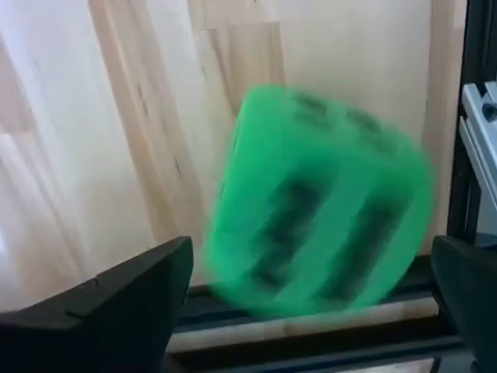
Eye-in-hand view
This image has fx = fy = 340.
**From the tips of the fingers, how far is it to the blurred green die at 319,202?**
17 millimetres

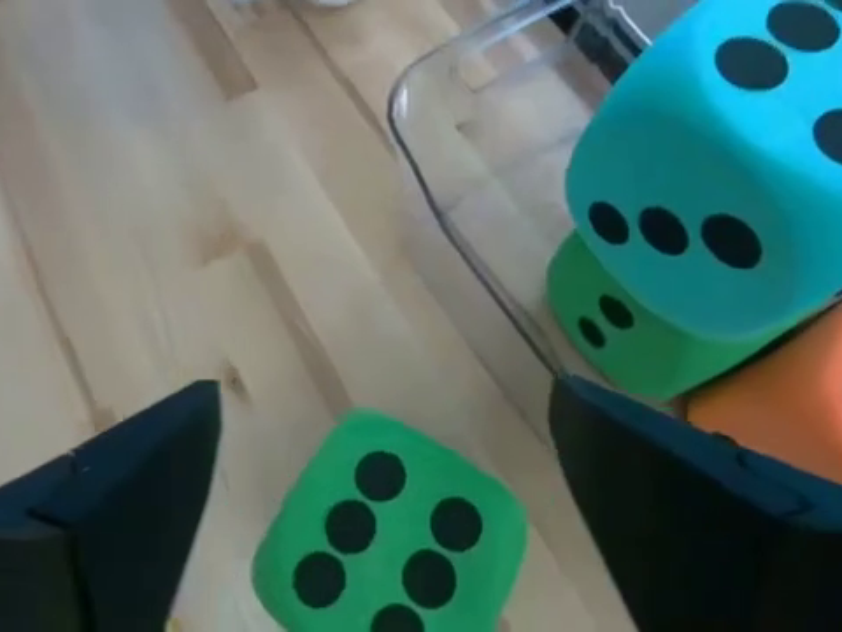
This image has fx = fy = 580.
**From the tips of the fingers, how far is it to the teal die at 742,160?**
104 millimetres

